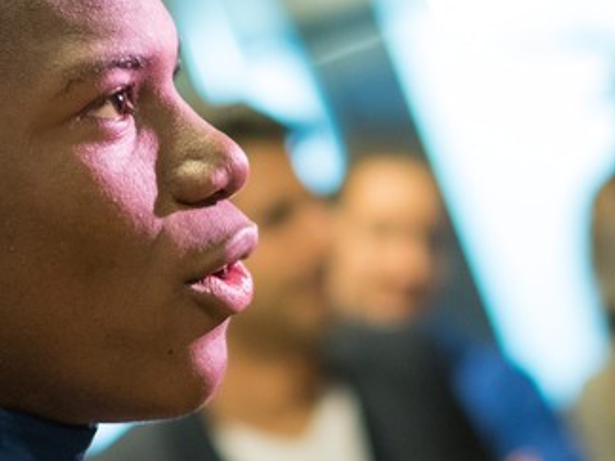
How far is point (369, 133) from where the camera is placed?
4.33m

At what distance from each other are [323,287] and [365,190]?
750 millimetres

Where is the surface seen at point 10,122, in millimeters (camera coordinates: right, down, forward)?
(-165, -60, 983)

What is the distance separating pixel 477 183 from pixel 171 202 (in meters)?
3.31

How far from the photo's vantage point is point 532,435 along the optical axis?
9.72 feet

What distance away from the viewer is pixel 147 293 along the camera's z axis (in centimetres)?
102

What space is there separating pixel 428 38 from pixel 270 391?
184 cm

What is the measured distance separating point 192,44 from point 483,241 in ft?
2.81

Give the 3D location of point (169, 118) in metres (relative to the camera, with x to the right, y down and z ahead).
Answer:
(-0.08, -0.07, 1.05)

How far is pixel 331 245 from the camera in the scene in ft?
10.1

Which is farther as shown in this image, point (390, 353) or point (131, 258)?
point (390, 353)

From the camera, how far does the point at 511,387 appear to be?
296 centimetres

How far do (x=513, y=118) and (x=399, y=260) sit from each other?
95 centimetres

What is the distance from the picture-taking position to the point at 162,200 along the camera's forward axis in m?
1.03

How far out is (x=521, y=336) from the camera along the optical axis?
14.1 feet

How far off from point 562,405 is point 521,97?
29.7 inches

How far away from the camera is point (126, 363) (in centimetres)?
102

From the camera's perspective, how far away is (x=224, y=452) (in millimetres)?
2665

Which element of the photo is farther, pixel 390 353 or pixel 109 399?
pixel 390 353

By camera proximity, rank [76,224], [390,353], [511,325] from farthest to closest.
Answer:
[511,325] > [390,353] > [76,224]

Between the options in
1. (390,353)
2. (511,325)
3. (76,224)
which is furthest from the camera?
(511,325)

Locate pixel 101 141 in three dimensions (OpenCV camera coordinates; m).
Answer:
(-0.12, -0.05, 1.00)

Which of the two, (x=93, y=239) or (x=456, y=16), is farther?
(x=456, y=16)
